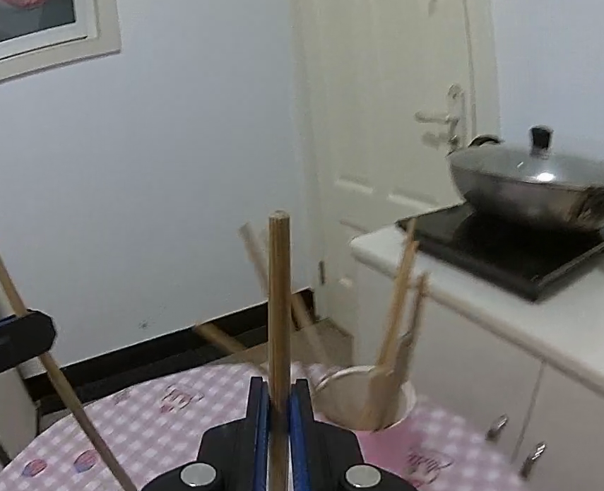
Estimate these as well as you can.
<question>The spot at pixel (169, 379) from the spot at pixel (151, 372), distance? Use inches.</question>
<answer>That's roughly 51 in.</answer>
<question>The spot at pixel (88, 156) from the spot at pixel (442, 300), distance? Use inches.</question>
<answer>That's roughly 54 in.</answer>
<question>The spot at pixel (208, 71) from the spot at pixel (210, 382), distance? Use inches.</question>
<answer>That's roughly 54 in.</answer>
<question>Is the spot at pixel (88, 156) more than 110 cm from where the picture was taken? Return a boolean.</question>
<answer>True</answer>
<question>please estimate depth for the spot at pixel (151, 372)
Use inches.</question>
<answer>Its depth is about 67 in.</answer>
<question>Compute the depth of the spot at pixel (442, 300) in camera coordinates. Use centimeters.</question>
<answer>Looks like 57 cm.</answer>
